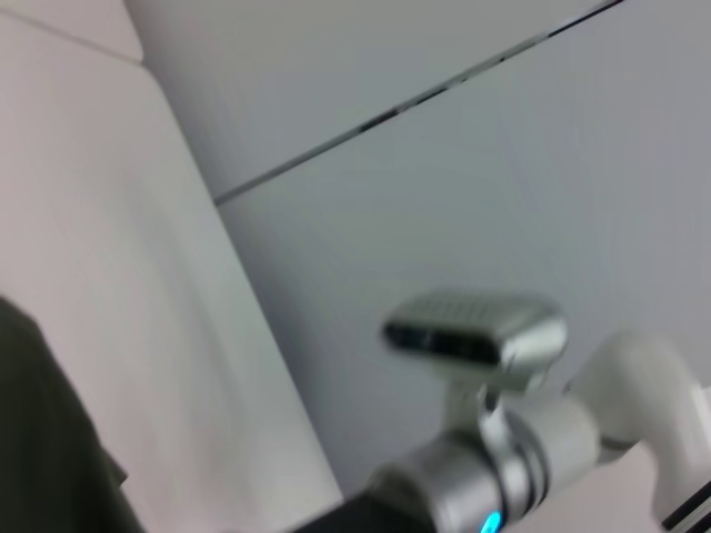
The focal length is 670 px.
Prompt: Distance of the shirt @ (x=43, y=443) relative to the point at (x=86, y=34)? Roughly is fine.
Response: 15 inches.

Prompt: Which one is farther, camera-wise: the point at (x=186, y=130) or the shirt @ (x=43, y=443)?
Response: The point at (x=186, y=130).

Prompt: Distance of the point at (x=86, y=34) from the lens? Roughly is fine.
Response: 22 inches.

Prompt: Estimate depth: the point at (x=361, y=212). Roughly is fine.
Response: 26 inches.

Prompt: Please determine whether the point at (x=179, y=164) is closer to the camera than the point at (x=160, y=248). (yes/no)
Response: No.

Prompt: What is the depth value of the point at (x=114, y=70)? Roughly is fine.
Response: 23 inches.

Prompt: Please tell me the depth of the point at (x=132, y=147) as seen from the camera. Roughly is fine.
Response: 22 inches.

